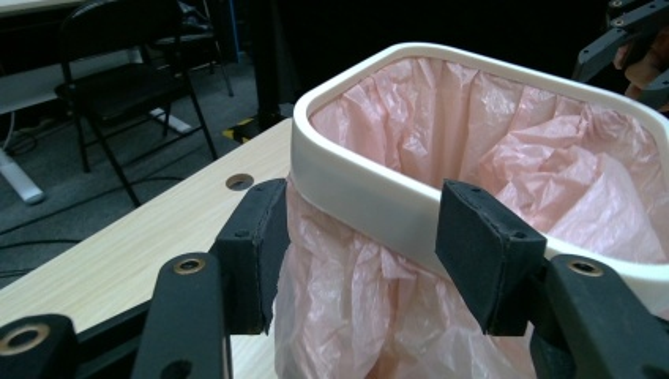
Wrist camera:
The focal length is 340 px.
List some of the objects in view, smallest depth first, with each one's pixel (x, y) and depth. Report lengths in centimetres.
- pink plastic bag: [586, 176]; 14.1 cm
- black folding chair: [101, 106]; 125.7 cm
- black folding chair: [199, 35]; 201.5 cm

